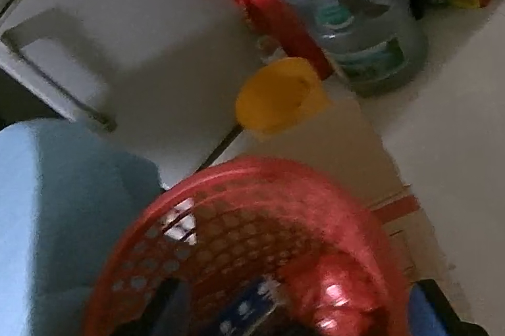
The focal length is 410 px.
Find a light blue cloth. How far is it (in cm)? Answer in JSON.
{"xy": [25, 207], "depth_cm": 32.0}
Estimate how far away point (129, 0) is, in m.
0.808
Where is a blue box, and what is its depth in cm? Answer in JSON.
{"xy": [242, 319], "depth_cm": 30.8}
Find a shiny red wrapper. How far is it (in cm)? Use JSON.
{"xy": [341, 299], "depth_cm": 26.1}
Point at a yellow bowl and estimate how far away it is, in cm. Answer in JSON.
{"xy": [278, 98], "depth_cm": 89.1}
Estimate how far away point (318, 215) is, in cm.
26.0
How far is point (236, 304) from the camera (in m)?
0.323
